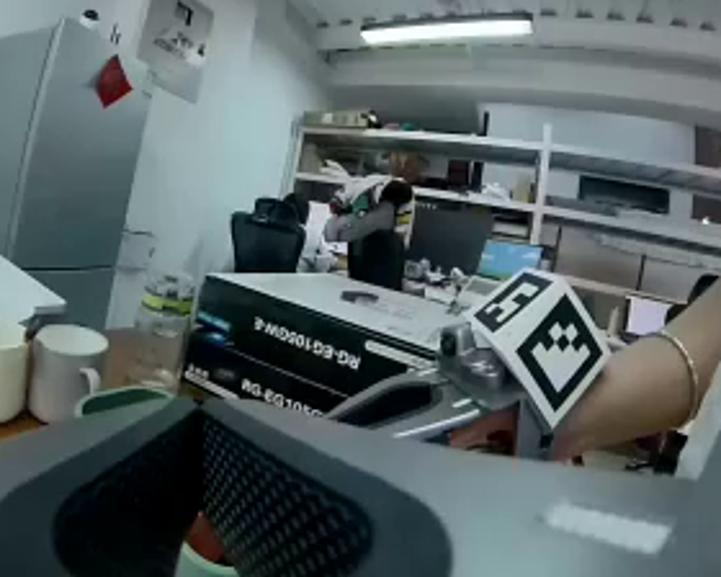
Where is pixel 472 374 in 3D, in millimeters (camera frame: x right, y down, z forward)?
(75, 56, 277)

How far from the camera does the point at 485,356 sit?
284mm

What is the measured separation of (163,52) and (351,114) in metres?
1.88

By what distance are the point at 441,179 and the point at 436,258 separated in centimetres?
117.5

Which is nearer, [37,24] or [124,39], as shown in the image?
[37,24]

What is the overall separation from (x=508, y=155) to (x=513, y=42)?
1.16m

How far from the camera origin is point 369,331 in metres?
0.51

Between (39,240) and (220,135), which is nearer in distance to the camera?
(39,240)

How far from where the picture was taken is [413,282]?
2.62 m

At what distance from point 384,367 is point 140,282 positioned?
5.978ft

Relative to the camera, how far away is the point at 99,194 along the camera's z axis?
109.5cm

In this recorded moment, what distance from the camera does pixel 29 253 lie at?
2.872 ft

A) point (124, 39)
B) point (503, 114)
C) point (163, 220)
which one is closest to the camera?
point (124, 39)

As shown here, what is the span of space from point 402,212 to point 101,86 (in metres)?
1.30

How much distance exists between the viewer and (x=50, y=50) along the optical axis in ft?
2.48

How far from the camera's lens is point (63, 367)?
1.003ft

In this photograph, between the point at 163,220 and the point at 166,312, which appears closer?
the point at 166,312

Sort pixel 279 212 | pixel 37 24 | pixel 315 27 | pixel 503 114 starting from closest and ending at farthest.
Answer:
pixel 37 24 < pixel 279 212 < pixel 315 27 < pixel 503 114

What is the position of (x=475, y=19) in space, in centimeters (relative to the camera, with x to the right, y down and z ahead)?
(89.3, -168.9, 236.5)

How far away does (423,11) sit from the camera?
300.6cm

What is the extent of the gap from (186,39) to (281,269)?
1460 millimetres

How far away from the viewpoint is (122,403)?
0.28 m

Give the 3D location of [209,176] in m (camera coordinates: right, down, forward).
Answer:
(-0.921, -0.711, 2.275)
